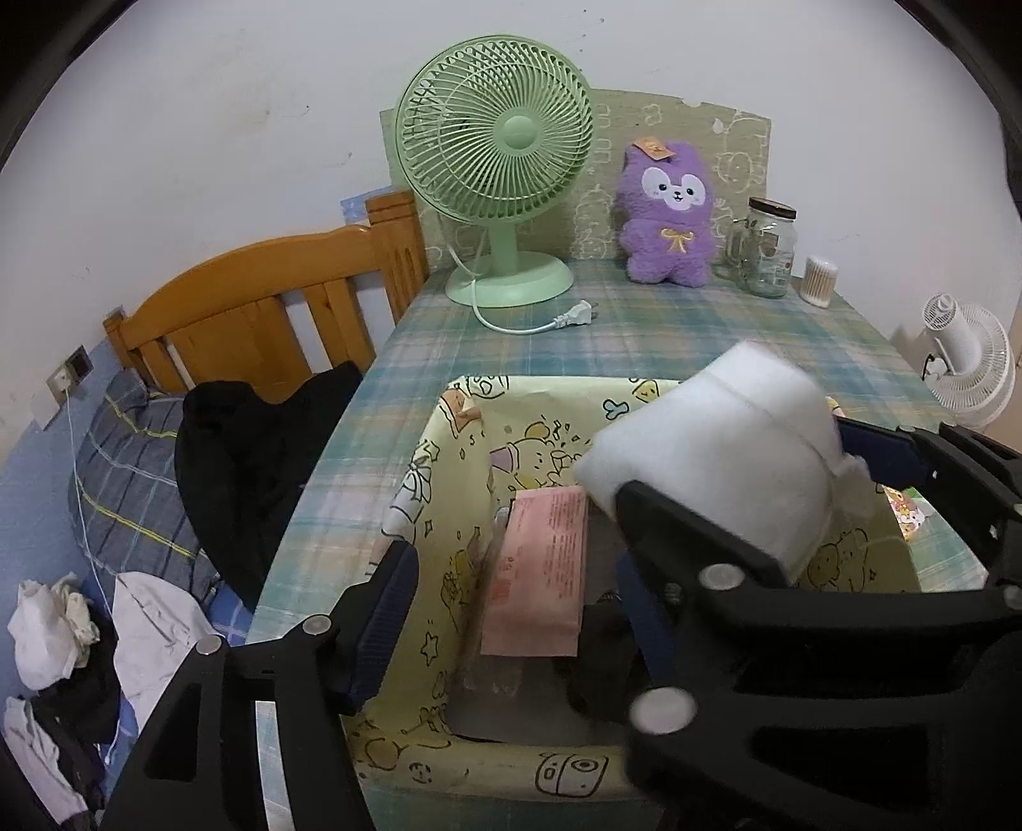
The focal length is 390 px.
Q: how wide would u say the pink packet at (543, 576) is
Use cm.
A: 4.0 cm
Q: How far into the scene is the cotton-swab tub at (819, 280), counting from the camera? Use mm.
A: 418 mm
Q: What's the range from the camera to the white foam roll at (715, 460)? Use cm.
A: 9.8 cm
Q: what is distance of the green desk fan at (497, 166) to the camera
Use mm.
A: 300 mm
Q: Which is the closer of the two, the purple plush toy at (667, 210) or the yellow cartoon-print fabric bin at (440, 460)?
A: the yellow cartoon-print fabric bin
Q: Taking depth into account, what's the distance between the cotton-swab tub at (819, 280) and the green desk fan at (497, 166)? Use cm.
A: 48.6 cm
